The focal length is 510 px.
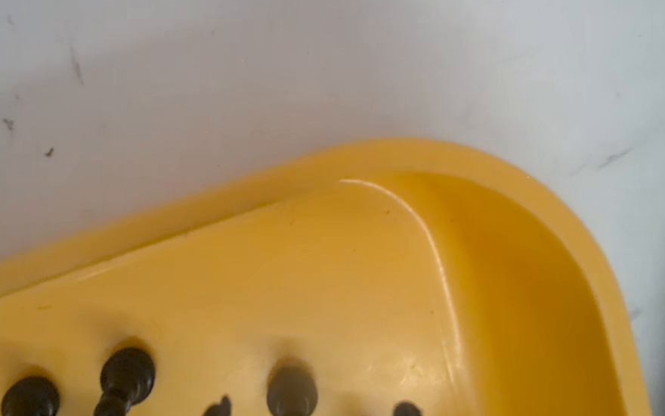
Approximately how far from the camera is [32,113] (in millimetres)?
143

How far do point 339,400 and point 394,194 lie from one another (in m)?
0.066

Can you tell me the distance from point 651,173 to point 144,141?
6.40 inches

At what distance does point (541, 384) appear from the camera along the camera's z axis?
0.478 ft

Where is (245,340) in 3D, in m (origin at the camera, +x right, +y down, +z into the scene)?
(-0.028, 0.038, 0.165)

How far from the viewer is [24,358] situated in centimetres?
15.6

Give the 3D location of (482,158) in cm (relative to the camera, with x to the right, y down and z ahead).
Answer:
(2.7, -0.9, 9.5)

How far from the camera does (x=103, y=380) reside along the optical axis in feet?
0.511

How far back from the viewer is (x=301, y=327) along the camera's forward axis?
166 mm

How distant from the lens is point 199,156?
152 mm

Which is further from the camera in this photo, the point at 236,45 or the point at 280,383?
the point at 280,383

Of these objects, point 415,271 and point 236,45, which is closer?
point 236,45

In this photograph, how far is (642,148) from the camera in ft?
0.555

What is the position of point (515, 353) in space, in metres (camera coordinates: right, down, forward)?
(0.053, 0.039, 0.157)

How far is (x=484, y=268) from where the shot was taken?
0.154m

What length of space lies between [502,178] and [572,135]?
3.32 inches

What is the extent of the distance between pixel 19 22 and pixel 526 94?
15.3cm

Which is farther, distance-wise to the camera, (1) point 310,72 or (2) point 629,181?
(2) point 629,181

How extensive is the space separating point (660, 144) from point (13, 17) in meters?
0.202

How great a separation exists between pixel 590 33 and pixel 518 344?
9.2cm

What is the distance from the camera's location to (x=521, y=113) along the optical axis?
16.2 cm
